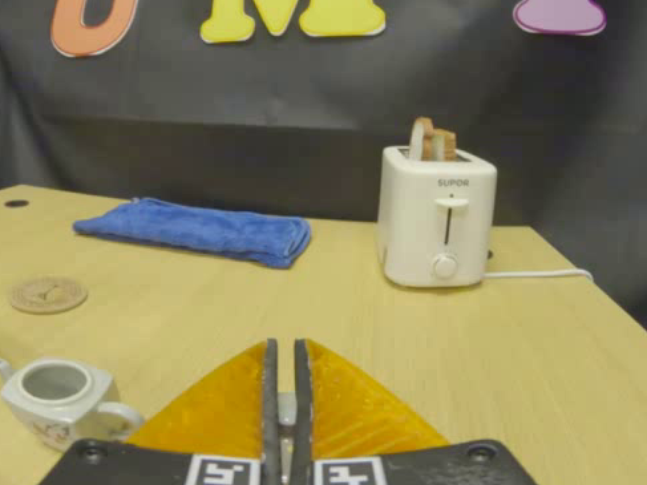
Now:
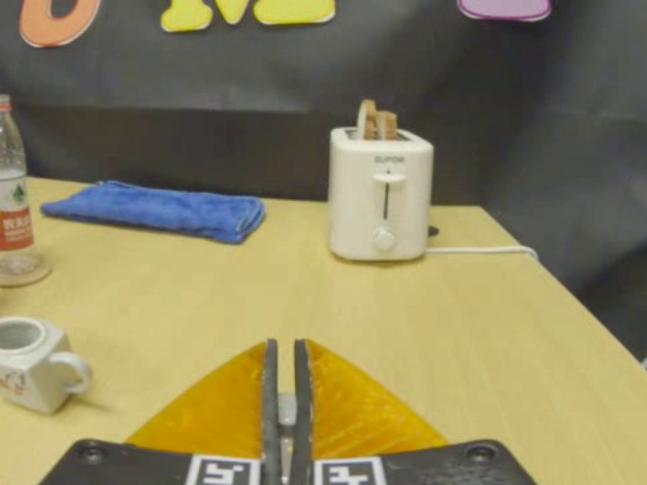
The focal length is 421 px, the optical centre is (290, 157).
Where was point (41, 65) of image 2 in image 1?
[74, 75]
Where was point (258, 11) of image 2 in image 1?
[304, 22]
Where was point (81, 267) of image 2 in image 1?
[119, 293]
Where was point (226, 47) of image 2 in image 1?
[270, 59]
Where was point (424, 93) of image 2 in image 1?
[479, 110]
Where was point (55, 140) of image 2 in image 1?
[88, 153]
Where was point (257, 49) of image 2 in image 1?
[303, 62]
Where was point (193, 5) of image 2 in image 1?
[234, 15]
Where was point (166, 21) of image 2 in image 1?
[206, 32]
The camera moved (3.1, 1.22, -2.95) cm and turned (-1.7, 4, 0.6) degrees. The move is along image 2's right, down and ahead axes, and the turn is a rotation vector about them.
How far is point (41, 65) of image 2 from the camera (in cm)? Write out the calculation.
Same point in image 1: (74, 75)
Lens distortion: too large to triangulate
Depth by eye ≈ 84.0 cm
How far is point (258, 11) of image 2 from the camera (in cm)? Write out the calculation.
Same point in image 1: (304, 22)
Lens distortion: too large to triangulate
Depth by eye ≈ 70.5 cm
